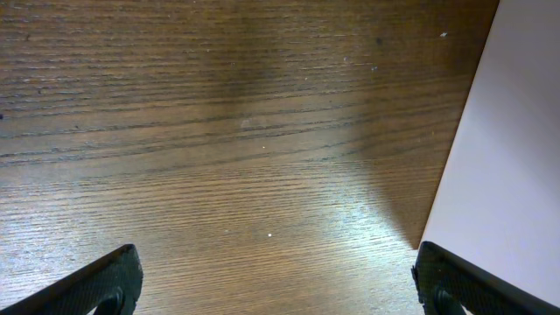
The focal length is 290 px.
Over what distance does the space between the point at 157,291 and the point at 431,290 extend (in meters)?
0.141

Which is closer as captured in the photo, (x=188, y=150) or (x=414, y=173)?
(x=188, y=150)

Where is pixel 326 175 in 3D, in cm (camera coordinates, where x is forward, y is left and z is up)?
(15.0, -2.4, -0.9)

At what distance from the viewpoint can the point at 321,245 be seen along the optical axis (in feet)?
0.559

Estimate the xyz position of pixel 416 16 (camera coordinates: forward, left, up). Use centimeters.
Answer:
(12.5, -6.0, 6.3)

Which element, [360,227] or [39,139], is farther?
[360,227]

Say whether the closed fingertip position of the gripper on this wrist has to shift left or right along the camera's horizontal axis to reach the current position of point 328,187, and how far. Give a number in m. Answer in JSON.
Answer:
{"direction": "right", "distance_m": 0.026}

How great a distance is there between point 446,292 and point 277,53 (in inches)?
4.06

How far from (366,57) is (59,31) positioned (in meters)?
0.121

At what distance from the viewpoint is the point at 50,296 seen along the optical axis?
0.202 ft

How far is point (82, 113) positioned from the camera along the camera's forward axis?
0.371 feet

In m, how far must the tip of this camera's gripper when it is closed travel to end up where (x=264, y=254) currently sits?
0.072

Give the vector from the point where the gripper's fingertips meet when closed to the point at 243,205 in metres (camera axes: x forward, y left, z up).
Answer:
(0.052, 0.018, 0.009)

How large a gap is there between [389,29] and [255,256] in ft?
0.444

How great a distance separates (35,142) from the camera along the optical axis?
114 mm

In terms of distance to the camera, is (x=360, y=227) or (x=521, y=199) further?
(x=360, y=227)

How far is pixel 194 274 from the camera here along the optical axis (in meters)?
0.159

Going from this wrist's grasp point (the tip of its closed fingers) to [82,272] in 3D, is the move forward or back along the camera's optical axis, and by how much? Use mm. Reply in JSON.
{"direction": "back", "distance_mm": 23}

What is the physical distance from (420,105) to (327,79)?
0.053 m

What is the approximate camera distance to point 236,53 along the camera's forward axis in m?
0.116

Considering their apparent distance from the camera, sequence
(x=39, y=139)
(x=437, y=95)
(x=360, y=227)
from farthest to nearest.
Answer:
(x=360, y=227)
(x=437, y=95)
(x=39, y=139)

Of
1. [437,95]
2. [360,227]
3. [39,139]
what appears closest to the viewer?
[39,139]

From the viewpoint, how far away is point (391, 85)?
0.137 meters

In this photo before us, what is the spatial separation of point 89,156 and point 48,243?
5.2 centimetres

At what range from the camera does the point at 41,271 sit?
0.138 meters

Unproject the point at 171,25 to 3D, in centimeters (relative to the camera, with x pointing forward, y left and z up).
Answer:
(10.7, 4.2, 5.0)

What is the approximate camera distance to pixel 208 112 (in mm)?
123
